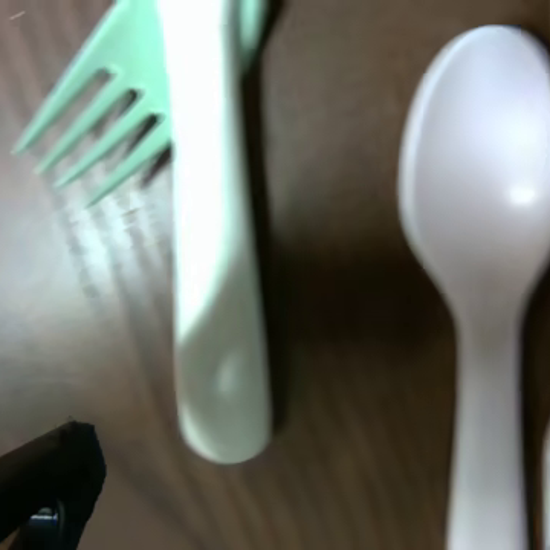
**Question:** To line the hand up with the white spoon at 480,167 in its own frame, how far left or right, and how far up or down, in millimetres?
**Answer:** right 32 / up 47

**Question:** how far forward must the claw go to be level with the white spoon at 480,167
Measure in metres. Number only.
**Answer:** 0.030

